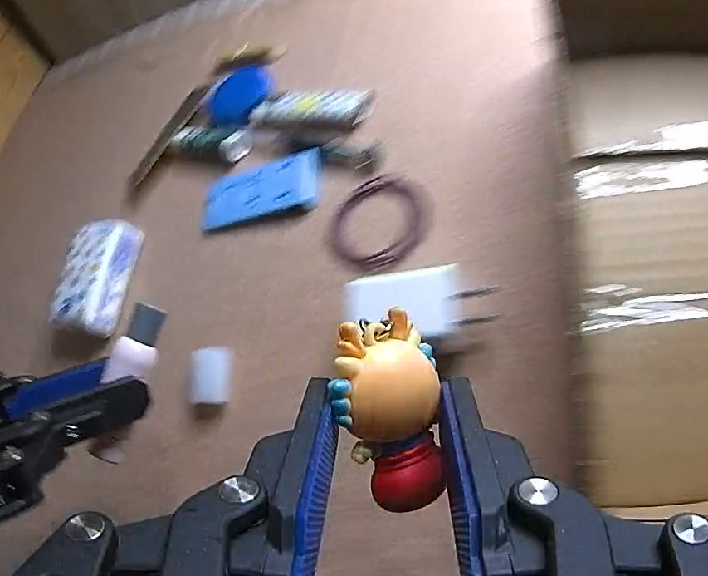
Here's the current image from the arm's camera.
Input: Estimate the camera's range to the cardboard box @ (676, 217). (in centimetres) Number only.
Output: 20.5
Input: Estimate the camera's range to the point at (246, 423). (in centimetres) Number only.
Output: 26.0
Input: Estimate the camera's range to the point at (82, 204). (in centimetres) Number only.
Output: 40.4
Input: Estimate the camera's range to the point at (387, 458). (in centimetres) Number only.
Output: 12.0
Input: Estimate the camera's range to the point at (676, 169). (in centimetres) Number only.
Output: 21.2
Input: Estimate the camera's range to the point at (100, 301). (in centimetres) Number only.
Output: 30.9
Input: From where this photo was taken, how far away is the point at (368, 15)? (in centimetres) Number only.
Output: 35.2
